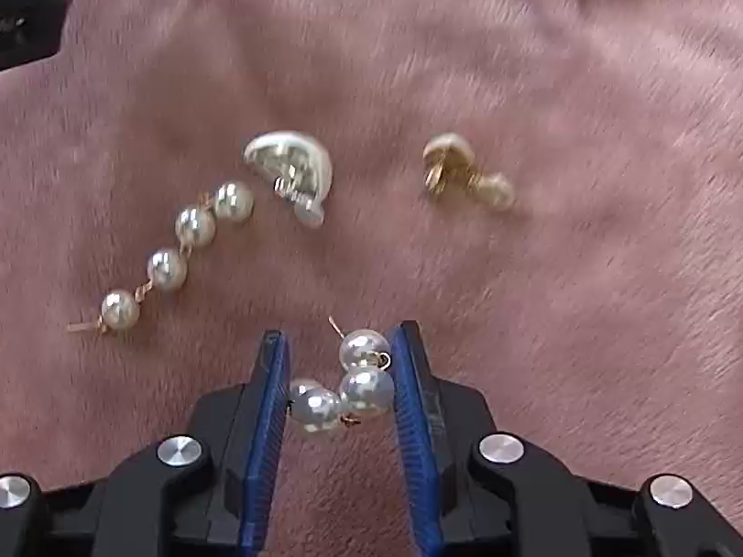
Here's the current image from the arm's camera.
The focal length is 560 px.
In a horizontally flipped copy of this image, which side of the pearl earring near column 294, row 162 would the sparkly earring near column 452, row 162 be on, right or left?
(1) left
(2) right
1

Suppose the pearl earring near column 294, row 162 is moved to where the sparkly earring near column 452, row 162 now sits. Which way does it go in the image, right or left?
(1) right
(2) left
1

